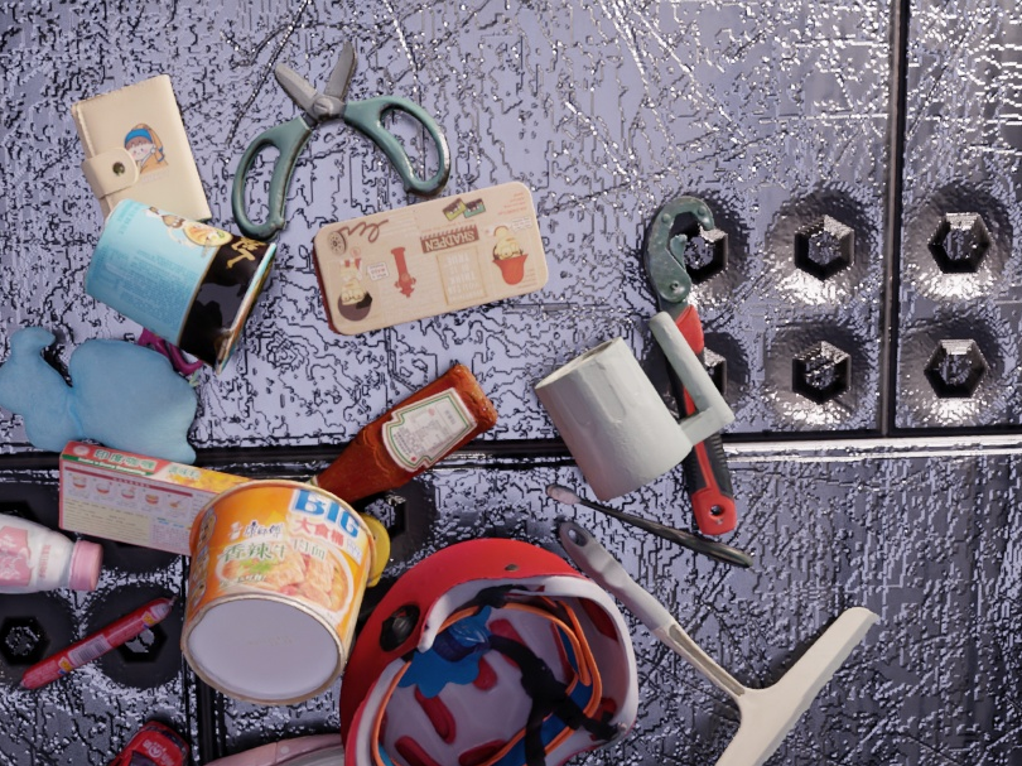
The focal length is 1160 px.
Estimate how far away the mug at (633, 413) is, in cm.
90.0
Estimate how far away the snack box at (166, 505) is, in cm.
92.7
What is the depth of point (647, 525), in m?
0.94
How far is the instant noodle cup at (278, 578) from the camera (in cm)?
88.0
